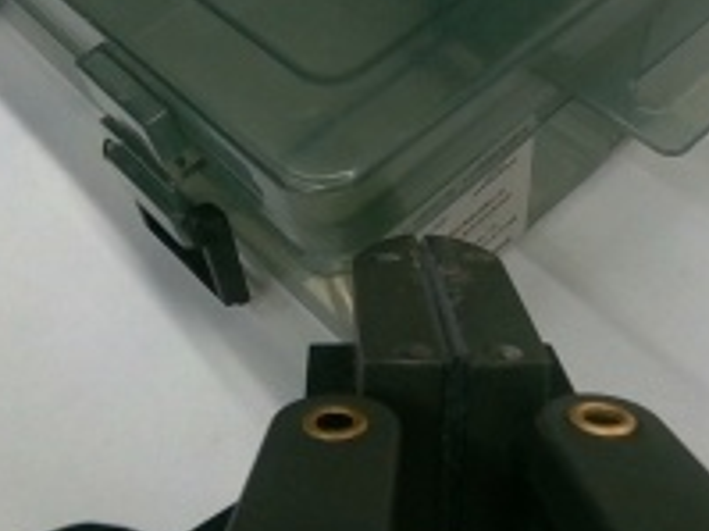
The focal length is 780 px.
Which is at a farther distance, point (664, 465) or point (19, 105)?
point (19, 105)

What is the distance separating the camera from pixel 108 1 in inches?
4.60

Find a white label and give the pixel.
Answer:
(493,215)

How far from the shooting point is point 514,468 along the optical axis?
8.0cm

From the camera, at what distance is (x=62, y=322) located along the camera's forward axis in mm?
142

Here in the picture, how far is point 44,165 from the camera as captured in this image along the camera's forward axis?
0.17 m

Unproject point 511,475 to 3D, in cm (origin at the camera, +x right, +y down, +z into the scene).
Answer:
(1.6, 2.2, 8.0)

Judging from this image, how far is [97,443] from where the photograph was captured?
127 millimetres

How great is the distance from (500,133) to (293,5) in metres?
0.04

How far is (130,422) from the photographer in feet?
0.42

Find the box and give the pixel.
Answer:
(361, 16)

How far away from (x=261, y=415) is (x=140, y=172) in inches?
1.71

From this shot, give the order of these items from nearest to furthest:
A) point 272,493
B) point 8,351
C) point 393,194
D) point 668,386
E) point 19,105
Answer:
point 272,493 < point 393,194 < point 668,386 < point 8,351 < point 19,105

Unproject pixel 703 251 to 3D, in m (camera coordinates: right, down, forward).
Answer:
(0.060, -0.002, 0.133)

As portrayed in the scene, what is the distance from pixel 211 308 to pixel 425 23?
63mm

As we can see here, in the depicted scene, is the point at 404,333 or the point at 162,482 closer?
the point at 404,333

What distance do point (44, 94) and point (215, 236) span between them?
80mm

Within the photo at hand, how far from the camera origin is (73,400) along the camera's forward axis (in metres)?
0.13

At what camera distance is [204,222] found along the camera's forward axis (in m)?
0.12
